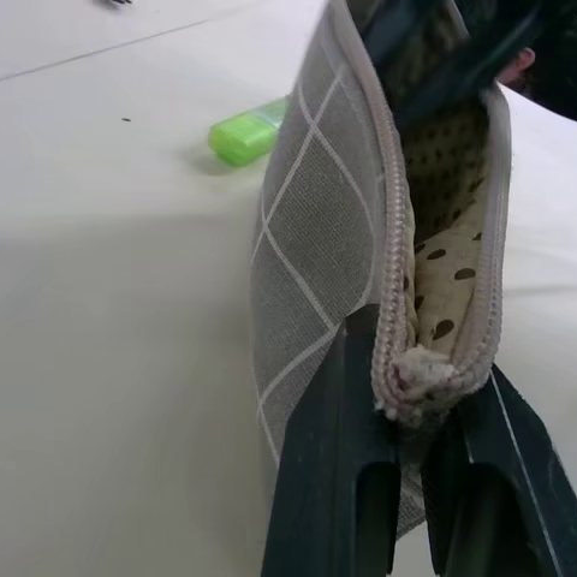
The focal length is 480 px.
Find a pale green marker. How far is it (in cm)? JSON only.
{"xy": [249, 129], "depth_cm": 29.4}
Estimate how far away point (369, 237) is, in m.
0.10
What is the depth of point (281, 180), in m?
0.14
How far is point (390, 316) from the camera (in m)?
0.07
